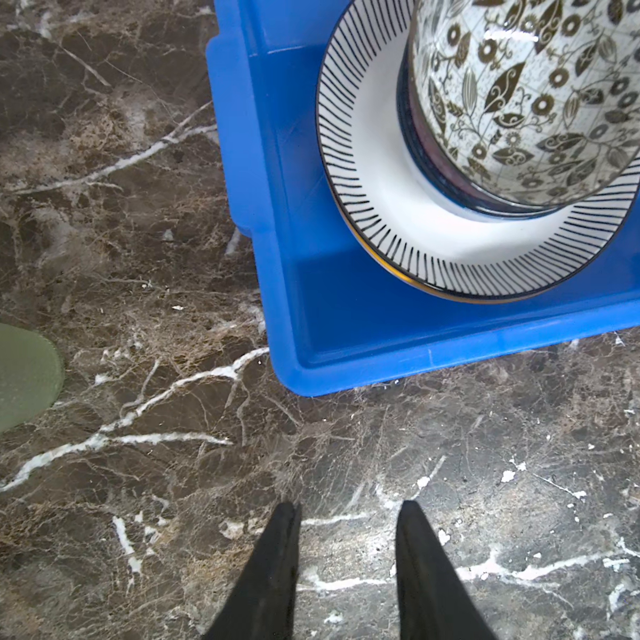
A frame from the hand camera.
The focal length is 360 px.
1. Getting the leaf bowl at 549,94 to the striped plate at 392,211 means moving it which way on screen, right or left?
Left
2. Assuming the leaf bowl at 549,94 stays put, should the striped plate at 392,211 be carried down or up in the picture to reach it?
Up
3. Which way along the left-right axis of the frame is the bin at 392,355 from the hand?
Right
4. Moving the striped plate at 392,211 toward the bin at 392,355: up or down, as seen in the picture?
Down
